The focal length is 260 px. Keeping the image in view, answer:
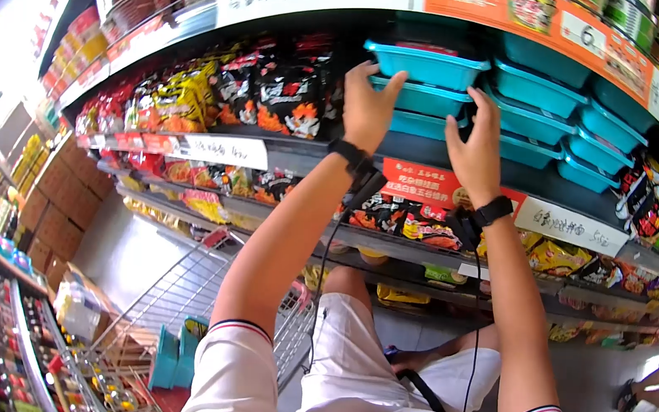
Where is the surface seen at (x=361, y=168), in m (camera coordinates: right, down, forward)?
(0.039, -0.047, 0.317)

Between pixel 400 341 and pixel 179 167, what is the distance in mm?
1204

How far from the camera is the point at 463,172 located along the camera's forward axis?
1.022 feet

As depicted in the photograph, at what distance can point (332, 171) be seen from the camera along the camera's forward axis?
0.303 meters

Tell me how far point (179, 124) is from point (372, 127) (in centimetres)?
49.3

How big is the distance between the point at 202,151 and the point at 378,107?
17.55 inches

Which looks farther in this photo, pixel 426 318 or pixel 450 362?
pixel 426 318

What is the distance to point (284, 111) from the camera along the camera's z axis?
44.7cm

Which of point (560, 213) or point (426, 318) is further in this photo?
point (426, 318)

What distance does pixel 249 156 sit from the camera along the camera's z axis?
0.510 m

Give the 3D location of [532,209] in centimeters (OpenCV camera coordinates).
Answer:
(34.2, 0.1, 33.7)

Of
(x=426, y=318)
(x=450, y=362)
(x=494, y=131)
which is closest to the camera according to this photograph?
(x=494, y=131)

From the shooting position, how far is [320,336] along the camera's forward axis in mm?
598

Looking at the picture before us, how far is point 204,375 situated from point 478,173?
1.287 feet

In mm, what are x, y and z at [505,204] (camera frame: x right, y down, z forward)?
(242, -5, 295)

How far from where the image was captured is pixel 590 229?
0.945 feet

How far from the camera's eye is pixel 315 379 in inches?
20.54

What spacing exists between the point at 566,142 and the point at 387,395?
2.149 feet

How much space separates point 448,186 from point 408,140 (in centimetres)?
11.6

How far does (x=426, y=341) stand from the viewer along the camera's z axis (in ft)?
3.308

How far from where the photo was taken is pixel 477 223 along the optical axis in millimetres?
316

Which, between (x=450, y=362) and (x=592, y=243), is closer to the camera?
(x=592, y=243)

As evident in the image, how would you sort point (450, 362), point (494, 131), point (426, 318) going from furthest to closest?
point (426, 318) → point (450, 362) → point (494, 131)
